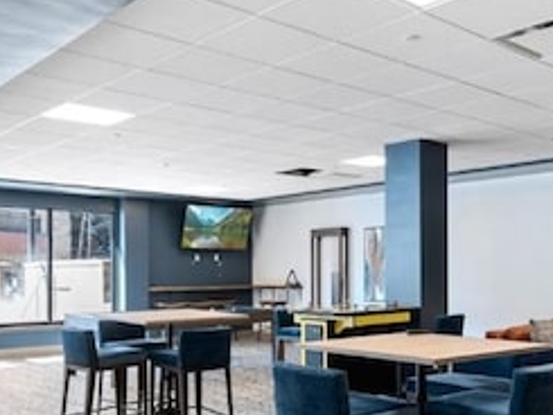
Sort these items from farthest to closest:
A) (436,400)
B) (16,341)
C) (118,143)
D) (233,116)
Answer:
(16,341)
(118,143)
(233,116)
(436,400)

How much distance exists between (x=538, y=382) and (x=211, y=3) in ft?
8.07

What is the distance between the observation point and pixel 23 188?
1145 cm

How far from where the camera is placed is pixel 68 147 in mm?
7757

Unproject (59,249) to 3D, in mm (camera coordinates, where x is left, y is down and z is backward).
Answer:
(3918, 798, -12488)

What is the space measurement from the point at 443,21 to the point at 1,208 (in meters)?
9.65

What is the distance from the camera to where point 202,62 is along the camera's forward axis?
465 centimetres

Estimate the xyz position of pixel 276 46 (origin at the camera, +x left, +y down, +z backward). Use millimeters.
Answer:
(-4, -973, -4308)

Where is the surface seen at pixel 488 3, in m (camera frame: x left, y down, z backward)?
(-1.11, -1.05, -3.63)

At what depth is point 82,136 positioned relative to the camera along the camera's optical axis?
7161 millimetres

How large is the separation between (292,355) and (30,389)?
132 inches

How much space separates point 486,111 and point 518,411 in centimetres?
374

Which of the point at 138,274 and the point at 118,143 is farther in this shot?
the point at 138,274

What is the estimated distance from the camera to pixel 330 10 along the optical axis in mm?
3733

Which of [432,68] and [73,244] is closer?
[432,68]

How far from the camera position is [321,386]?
2.69 metres

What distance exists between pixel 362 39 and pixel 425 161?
3.17 meters

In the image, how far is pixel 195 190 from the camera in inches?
469

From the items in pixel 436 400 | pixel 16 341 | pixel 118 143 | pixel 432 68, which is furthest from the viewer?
pixel 16 341

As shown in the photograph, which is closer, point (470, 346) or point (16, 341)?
point (470, 346)

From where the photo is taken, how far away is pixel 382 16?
12.5 ft

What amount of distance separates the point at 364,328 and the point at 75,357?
8.88 feet

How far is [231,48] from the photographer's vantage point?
4.36 metres
